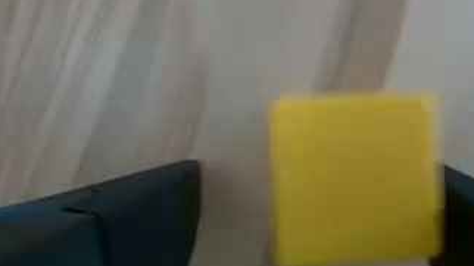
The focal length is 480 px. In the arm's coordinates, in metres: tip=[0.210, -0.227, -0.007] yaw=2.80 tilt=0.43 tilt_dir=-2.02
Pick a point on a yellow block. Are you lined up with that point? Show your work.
Yellow block: pixel (352, 143)
Where the gripper would land: (304, 181)
Error right in the image ≈ 0.006 m
Error up in the image ≈ 0.008 m
Image right, in the arm's axes = (cos(yaw), sin(yaw)) = (cos(2.80), sin(2.80)) = (-0.942, 0.335)
Image up, in the arm's axes = (-sin(yaw), cos(yaw)) = (-0.335, -0.942)
Move = error right * image right + error up * image up = 0.006 * (-0.942, 0.335) + 0.008 * (-0.335, -0.942) = (-0.008, -0.006) m
Target = tip + move = (0.210, -0.227) + (-0.008, -0.006) = (0.202, -0.233) m
Length of the move = sqrt((-0.008)^2 + (-0.006)^2) = 0.010 m
Lined up (within 0.02 m)? 0.010 < 0.02, so yes
